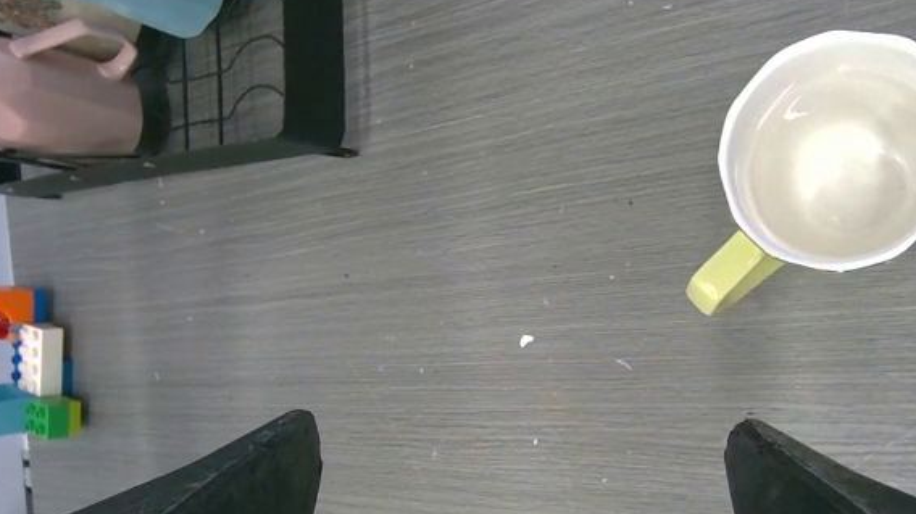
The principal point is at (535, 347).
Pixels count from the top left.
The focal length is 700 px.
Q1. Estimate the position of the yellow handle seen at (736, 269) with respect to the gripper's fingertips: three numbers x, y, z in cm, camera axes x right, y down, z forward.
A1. (8.2, -4.8, 12.5)

